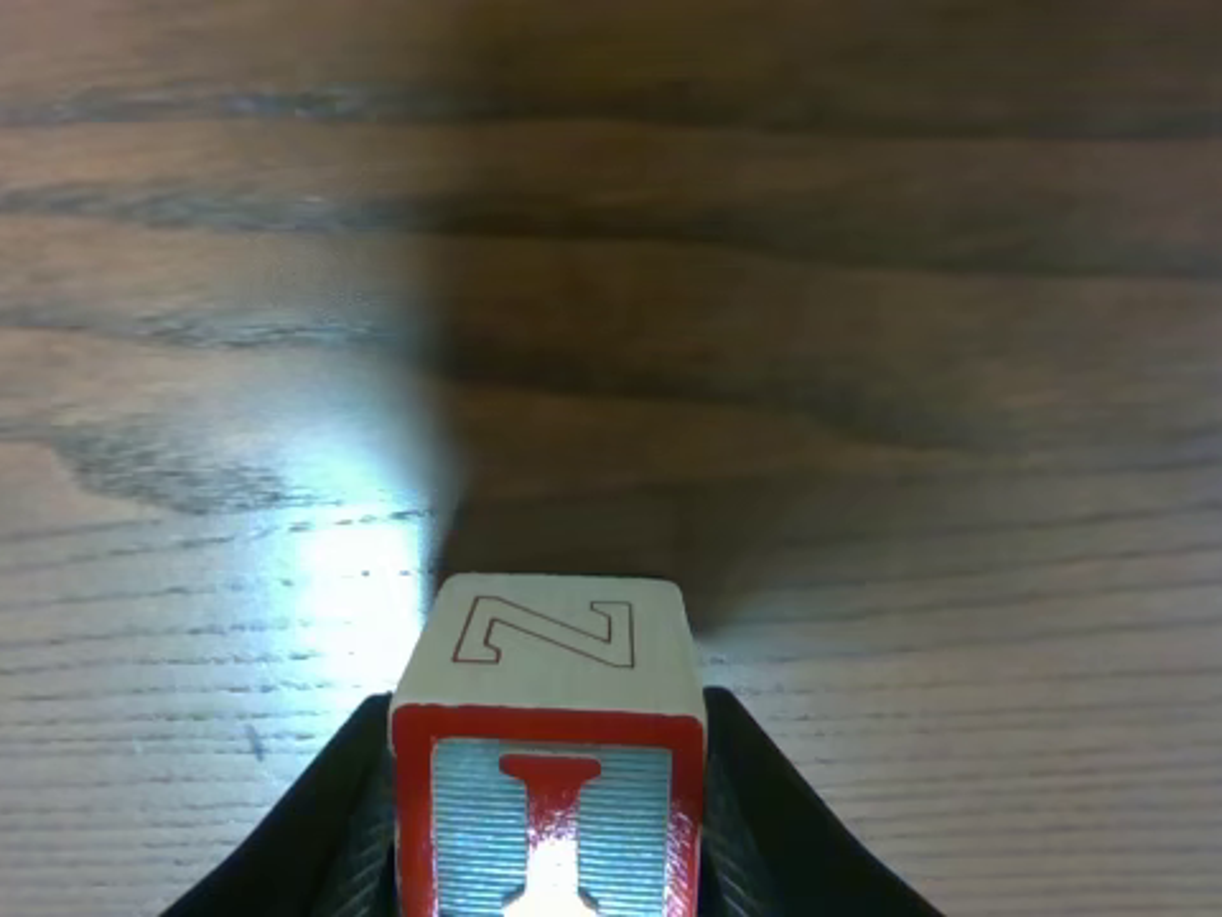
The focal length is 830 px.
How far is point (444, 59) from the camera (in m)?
0.09
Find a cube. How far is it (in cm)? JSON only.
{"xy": [548, 701], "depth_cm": 7.8}
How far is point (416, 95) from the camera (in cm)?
8.6
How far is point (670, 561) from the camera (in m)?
0.10
